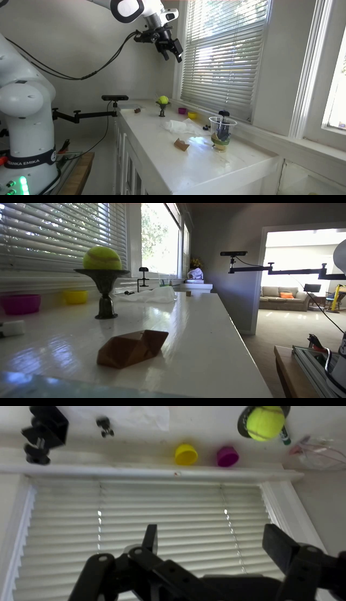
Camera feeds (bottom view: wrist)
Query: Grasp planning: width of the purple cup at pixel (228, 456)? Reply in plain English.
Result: Edge to edge, the purple cup at pixel (228, 456) spans 6.2 cm.
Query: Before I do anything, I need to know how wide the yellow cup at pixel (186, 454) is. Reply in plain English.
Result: The physical width of the yellow cup at pixel (186, 454) comes out to 6.0 cm.
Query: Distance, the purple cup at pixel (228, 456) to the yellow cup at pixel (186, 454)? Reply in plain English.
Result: Going straight from the purple cup at pixel (228, 456) to the yellow cup at pixel (186, 454) covers 12.0 cm.
